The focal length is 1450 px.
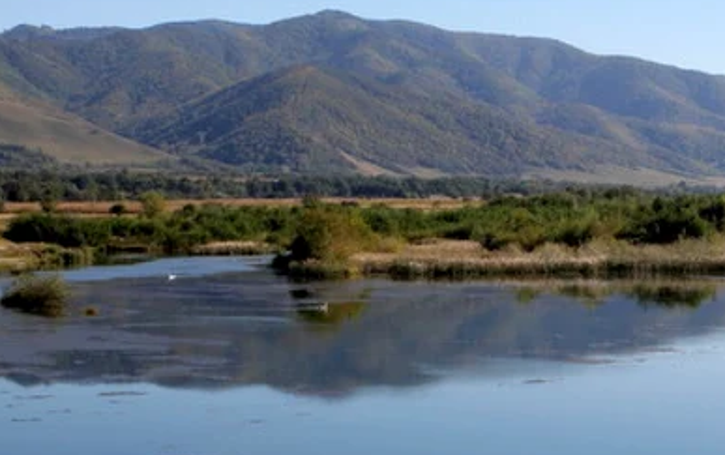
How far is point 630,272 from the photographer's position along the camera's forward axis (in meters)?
51.6

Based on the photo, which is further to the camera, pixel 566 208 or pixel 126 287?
pixel 566 208

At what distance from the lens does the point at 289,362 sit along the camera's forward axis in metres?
29.7

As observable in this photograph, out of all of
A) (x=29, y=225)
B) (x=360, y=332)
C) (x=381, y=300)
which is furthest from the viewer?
(x=29, y=225)

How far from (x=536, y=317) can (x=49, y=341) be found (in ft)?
41.9

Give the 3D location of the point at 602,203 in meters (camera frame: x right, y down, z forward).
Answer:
(11.87, -1.20, 71.66)

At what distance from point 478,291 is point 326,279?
21.1 ft

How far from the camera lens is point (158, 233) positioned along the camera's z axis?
213ft

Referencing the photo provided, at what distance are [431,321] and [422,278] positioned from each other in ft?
41.2

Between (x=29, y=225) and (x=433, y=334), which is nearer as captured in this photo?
(x=433, y=334)

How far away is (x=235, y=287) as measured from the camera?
4505 centimetres

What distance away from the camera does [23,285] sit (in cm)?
3891

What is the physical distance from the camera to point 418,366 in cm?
2952

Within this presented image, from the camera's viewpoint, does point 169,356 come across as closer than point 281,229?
Yes

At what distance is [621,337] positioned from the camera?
111ft

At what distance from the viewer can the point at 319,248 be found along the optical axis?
52040 mm

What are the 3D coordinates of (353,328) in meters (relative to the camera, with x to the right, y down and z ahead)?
(-0.22, 2.42, 34.78)

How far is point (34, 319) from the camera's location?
36.5 m

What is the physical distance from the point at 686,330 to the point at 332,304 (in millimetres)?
9823

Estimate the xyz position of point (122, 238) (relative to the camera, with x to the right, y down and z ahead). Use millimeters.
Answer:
(-10583, 493, 64476)

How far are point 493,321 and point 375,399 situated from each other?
1155 centimetres

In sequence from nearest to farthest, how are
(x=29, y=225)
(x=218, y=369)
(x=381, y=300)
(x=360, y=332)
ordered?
(x=218, y=369) < (x=360, y=332) < (x=381, y=300) < (x=29, y=225)

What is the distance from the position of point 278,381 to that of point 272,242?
3571cm
